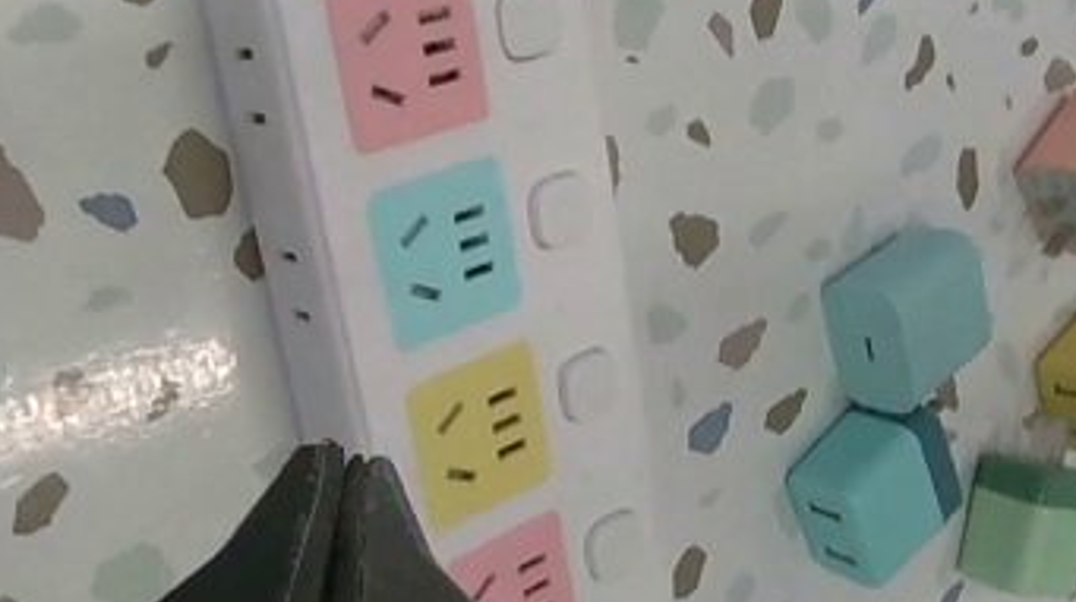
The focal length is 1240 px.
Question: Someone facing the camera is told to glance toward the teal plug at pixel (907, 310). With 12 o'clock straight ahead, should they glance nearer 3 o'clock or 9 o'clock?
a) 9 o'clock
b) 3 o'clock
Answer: a)

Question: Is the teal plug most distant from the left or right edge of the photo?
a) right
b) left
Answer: b)

